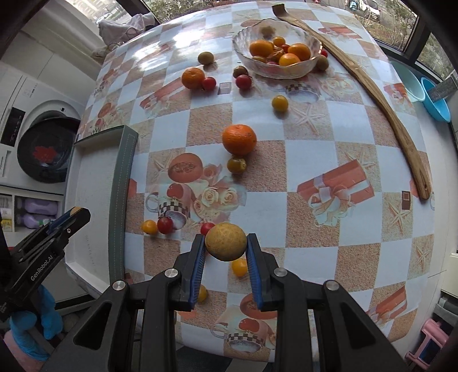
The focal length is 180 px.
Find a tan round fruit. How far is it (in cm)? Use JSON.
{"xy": [226, 240], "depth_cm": 10.4}
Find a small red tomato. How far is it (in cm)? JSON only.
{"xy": [209, 83], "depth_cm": 21.9}
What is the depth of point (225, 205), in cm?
21.0
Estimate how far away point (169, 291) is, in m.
0.06
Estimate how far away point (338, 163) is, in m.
0.18
